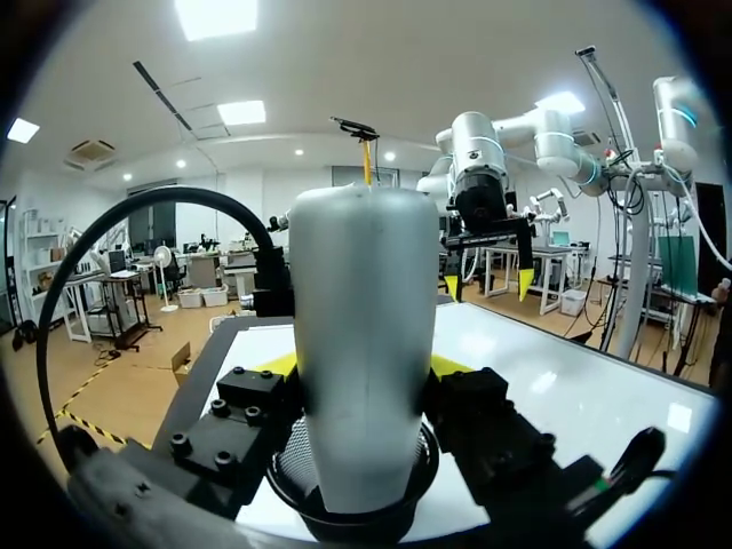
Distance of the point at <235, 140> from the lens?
about 3.00 metres
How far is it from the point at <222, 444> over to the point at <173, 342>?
about 2.68 metres
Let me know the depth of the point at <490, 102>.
about 2.29 metres
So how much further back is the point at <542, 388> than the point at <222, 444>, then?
about 0.18 metres
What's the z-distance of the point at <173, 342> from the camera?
about 1.78 metres
